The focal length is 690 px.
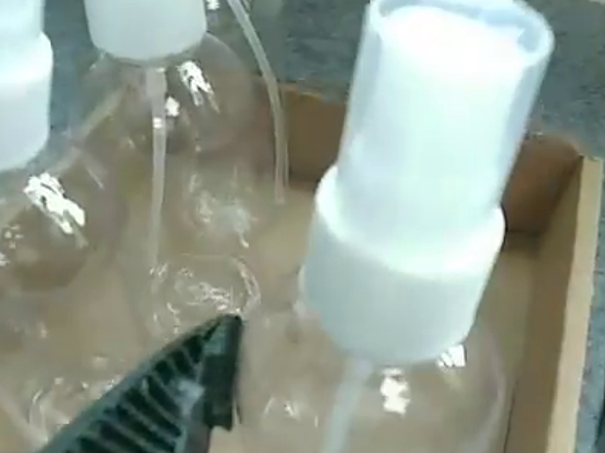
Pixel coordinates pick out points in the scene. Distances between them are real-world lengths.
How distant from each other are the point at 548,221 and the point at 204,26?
0.428 ft

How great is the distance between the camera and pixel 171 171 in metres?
0.164

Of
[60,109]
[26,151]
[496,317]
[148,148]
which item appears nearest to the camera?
[26,151]

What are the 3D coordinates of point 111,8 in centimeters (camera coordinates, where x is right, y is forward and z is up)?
(-3.5, 12.7, 4.0)

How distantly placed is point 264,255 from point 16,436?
0.087m

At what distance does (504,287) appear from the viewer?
216mm

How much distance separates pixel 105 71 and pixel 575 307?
0.118 m

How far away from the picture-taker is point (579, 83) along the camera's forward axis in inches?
11.35

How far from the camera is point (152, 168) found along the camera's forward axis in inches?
6.28

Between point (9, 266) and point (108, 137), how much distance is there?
0.036 metres

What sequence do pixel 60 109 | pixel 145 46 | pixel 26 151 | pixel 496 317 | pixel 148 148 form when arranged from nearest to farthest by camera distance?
1. pixel 26 151
2. pixel 145 46
3. pixel 148 148
4. pixel 496 317
5. pixel 60 109

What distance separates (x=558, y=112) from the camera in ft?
0.905

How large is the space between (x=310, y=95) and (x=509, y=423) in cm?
11.4

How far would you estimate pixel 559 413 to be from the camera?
0.146 metres

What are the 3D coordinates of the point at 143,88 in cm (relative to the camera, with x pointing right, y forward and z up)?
(-3.3, 14.2, 2.8)

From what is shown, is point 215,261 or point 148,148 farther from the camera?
point 215,261

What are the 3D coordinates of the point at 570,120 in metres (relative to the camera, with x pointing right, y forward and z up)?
(0.106, 0.272, 0.042)

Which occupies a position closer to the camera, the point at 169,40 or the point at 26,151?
the point at 26,151

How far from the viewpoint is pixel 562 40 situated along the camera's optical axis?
30.8 cm

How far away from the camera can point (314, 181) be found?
0.246 meters

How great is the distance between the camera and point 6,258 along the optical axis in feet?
0.410

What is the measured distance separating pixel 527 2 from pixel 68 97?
21.5 cm

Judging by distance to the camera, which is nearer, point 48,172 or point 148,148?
point 48,172
